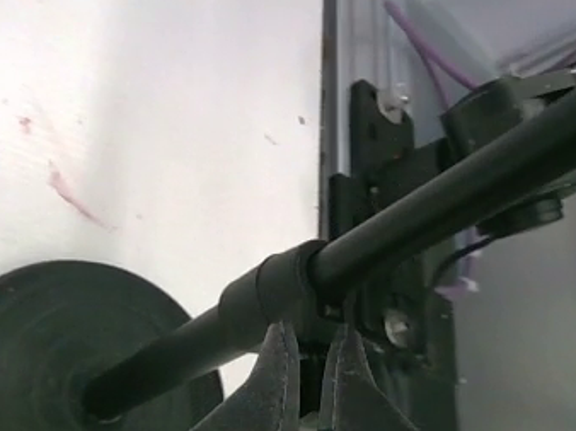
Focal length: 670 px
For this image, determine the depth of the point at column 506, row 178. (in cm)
11.6 cm
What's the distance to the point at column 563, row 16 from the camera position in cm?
70.3 cm
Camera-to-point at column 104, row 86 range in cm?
33.2 cm
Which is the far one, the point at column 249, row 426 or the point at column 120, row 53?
the point at column 120, row 53
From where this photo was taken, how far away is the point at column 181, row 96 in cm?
36.7 cm
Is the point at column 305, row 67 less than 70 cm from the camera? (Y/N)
Y
